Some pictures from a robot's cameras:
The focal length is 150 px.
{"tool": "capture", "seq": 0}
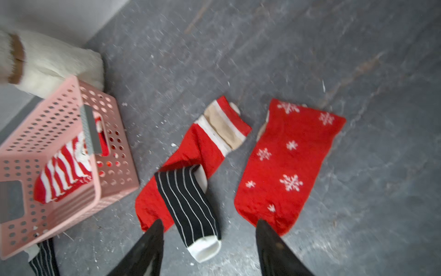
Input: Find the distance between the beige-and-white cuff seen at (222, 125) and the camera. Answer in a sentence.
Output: The image puts the beige-and-white cuff seen at (222, 125) at a depth of 23 centimeters.
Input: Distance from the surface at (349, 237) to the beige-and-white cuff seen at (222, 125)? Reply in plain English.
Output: Straight-line distance, the beige-and-white cuff seen at (222, 125) to the surface at (349, 237): 20 centimeters.
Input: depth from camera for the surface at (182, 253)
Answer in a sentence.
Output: The camera sees the surface at (182, 253) at a depth of 25 centimeters.
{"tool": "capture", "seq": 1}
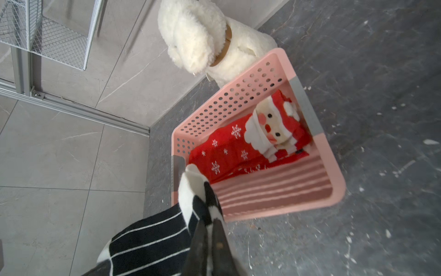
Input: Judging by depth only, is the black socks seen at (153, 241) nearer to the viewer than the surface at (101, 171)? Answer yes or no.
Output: yes
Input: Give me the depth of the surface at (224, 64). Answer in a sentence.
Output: The range from the camera to the surface at (224, 64) is 27 centimeters.
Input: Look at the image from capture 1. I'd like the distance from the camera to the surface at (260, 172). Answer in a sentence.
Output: The camera sees the surface at (260, 172) at a depth of 29 centimeters.
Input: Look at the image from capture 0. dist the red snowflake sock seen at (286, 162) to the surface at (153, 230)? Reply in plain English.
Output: Straight-line distance, the red snowflake sock seen at (286, 162) to the surface at (153, 230): 16 centimeters.
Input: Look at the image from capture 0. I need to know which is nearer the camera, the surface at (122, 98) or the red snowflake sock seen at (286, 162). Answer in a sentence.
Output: The surface at (122, 98) and the red snowflake sock seen at (286, 162) differ in depth, and the closer of them is the red snowflake sock seen at (286, 162).
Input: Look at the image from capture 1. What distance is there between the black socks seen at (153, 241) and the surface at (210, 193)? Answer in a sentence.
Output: The actual distance between the black socks seen at (153, 241) and the surface at (210, 193) is close to 10 centimeters.
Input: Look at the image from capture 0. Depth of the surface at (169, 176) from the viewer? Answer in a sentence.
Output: The surface at (169, 176) lies at roughly 24 centimeters from the camera.
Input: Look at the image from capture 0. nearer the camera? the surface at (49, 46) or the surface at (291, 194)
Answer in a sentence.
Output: Of the surface at (291, 194) and the surface at (49, 46), the one nearer the lens is the surface at (291, 194).
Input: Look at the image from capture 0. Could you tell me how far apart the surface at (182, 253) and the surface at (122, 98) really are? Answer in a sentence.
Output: The surface at (182, 253) and the surface at (122, 98) sit about 30 centimeters from each other.
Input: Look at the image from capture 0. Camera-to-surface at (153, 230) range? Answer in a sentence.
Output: Seen from the camera, the surface at (153, 230) lies at a depth of 8 centimeters.
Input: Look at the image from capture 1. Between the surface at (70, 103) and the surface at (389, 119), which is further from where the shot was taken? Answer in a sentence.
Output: Ranking the surface at (389, 119) and the surface at (70, 103) by depth, the farther comes out as the surface at (70, 103).
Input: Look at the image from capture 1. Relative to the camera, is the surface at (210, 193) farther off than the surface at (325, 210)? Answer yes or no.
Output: no
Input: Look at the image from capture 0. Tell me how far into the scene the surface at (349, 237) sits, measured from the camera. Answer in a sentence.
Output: Relative to the camera, the surface at (349, 237) sits at a depth of 18 centimeters.
